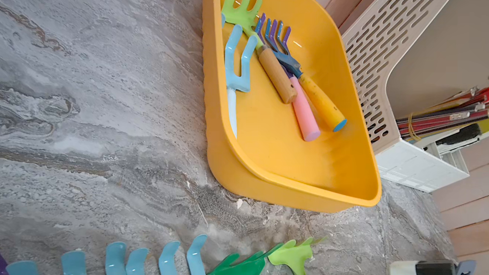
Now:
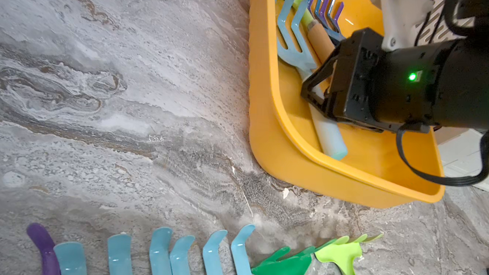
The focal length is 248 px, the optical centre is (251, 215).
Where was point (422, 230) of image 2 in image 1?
[368, 231]
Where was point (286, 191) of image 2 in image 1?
[240, 201]
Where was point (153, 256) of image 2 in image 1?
[109, 270]
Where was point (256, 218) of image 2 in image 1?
[211, 228]
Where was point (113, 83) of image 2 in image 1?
[65, 107]
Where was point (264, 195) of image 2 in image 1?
[218, 207]
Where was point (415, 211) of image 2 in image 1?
[361, 214]
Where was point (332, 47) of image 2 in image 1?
[281, 70]
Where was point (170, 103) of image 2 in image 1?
[124, 124]
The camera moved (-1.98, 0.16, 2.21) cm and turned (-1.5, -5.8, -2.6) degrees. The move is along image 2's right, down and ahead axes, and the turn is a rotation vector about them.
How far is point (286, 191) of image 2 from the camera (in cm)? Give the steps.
In image 1: (240, 201)
Lens distortion: small
Corrected for the turn = (240, 201) rotated by (1.5, 5.8, 2.6) degrees = (266, 195)
Parallax in x = 266 − 286 = -20 px
Pixels from centre = 266 − 251 = 15 px
Depth = (focal length × move right − pixels from centre × move ahead) ÷ parallax = (248 × (-1.98) − 15 × 2.21) ÷ (-20) = (-491.04 − 33.15) ÷ (-20) = -524.19 ÷ (-20) = 26.2 cm
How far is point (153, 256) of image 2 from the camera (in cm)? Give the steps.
In image 1: (109, 270)
Lens distortion: small
Corrected for the turn = (109, 270) rotated by (1.5, 5.8, 2.6) degrees = (139, 255)
Parallax in x = 139 − 153 = -14 px
Pixels from centre = 139 − 251 = -112 px
Depth = (focal length × move right − pixels from centre × move ahead) ÷ parallax = (248 × (-1.98) − (-112) × 2.21) ÷ (-14) = (-491.04 − (-247.52)) ÷ (-14) = -243.52 ÷ (-14) = 17.4 cm
